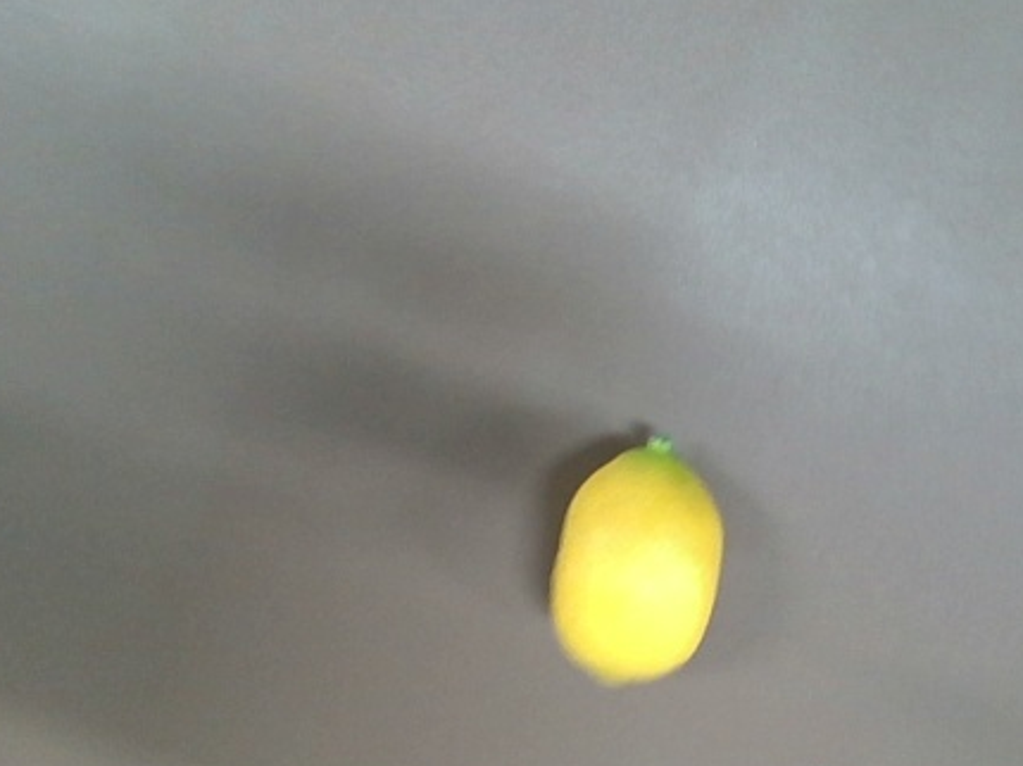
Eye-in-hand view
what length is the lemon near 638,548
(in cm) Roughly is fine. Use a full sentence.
The span of the lemon near 638,548 along its longest direction is 9 cm.
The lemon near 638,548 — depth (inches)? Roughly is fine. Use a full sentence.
From the lens, the lemon near 638,548 is about 12 in away.
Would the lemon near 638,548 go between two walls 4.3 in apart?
Yes.
